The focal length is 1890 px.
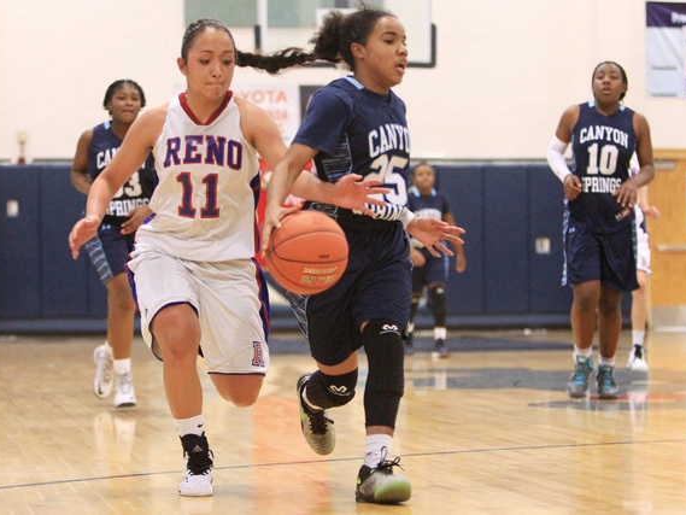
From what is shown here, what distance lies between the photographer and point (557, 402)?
11760 mm

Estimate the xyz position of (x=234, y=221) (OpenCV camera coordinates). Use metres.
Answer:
(-0.42, -0.14, 7.30)

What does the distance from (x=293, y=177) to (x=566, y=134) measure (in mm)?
5495

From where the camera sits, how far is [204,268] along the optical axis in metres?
7.16

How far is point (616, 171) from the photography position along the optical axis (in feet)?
38.5

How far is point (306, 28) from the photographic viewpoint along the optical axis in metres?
22.9

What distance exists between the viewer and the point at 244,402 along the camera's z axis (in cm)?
747

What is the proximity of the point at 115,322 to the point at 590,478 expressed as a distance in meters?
4.98

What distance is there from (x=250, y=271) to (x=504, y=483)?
1.28m

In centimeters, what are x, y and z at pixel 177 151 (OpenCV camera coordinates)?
(-62, -40, 715)

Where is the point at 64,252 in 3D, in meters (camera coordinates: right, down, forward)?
(-3.49, -0.06, 23.77)

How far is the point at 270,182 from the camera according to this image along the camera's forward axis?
6634 mm

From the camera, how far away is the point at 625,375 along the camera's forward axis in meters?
14.8

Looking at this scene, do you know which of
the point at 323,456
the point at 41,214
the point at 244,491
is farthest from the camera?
the point at 41,214

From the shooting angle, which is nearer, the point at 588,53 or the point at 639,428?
the point at 639,428

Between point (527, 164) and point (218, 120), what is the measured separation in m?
18.2

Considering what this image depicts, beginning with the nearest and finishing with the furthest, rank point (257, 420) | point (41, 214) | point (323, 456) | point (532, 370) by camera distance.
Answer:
point (323, 456) → point (257, 420) → point (532, 370) → point (41, 214)

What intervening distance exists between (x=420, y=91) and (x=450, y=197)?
1.57m

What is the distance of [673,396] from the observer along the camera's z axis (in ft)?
40.0

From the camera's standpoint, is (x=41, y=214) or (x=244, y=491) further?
(x=41, y=214)

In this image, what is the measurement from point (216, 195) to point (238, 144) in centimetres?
22

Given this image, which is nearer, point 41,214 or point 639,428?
point 639,428

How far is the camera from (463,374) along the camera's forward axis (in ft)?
50.4
